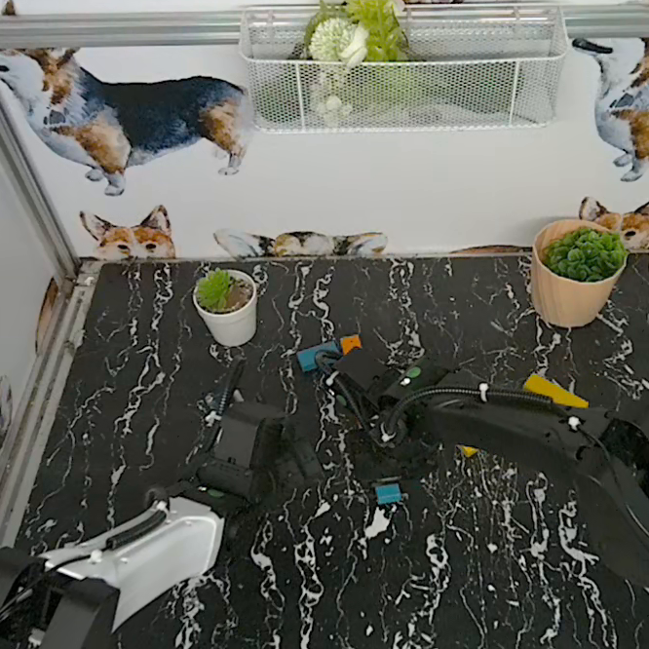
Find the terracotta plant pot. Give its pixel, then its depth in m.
(577, 266), 1.076 m
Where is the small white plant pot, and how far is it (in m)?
(225, 300), 1.067 m
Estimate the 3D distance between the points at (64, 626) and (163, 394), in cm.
64.6
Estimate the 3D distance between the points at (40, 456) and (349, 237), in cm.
58.7
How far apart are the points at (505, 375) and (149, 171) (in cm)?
63.1
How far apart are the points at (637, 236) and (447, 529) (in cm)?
64.3
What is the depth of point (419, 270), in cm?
122.8
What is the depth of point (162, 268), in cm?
124.1
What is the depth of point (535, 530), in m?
0.933
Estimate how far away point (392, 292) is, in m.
1.198
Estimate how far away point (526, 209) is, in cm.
121.6
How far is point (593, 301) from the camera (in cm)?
108.5
